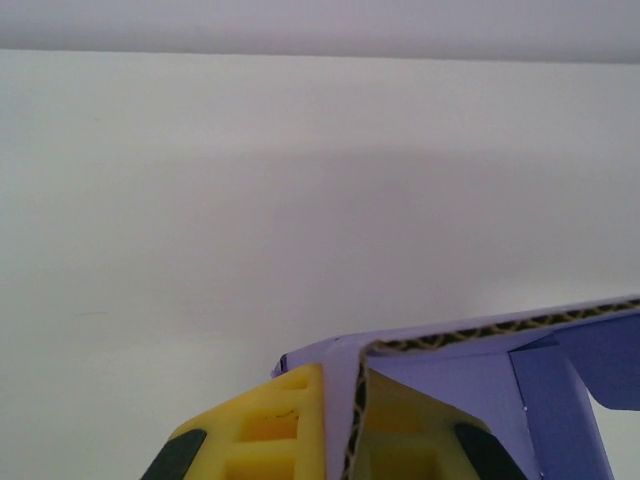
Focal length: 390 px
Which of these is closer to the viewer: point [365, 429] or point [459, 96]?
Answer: Point [365, 429]
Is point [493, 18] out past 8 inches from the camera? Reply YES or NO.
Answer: YES
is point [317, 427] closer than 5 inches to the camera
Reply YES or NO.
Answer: YES
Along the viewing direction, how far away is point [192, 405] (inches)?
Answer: Approx. 9.2 inches
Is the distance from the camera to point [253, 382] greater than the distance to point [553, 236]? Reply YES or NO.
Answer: NO
